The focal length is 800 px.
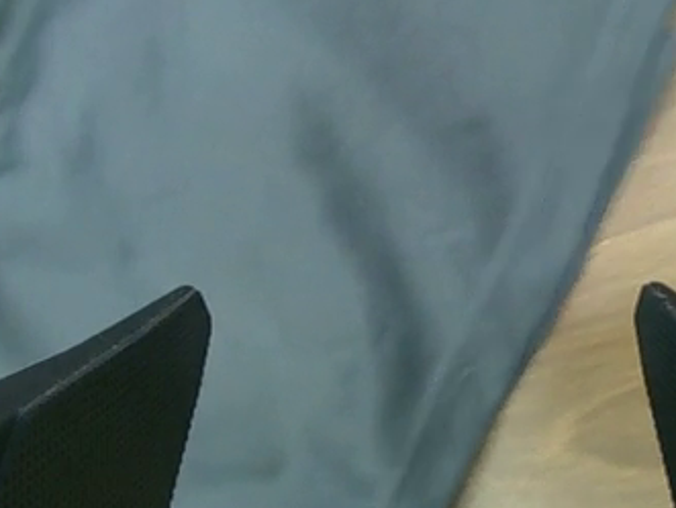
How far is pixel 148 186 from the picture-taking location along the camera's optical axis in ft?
0.98

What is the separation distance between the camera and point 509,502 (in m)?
0.24

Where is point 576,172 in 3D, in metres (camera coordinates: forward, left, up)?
(0.231, -0.071, 0.024)

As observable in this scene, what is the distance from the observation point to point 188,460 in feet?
0.94

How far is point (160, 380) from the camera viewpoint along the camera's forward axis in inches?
5.27

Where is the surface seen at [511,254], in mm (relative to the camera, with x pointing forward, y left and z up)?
(239, -53, 0)

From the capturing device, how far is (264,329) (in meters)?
0.28

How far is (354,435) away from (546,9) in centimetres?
14.7

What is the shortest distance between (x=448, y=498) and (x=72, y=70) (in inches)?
8.10

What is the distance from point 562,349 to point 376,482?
2.88 inches

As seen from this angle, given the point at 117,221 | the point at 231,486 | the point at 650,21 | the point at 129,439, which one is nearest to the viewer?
the point at 129,439

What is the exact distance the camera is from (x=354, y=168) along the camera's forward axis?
265 mm

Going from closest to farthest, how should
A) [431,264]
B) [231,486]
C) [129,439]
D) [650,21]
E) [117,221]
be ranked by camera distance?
[129,439], [650,21], [431,264], [231,486], [117,221]

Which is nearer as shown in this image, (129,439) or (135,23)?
(129,439)

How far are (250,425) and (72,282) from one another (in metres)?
0.09

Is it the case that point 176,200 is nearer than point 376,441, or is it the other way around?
point 376,441

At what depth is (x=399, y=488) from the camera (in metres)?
0.26

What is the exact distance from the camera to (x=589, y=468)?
231 millimetres

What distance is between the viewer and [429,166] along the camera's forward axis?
0.25 m

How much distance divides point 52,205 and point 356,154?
12.3 centimetres

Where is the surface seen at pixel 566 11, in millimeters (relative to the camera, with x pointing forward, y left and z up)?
(235, -70, 75)

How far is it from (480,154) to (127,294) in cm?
13.7
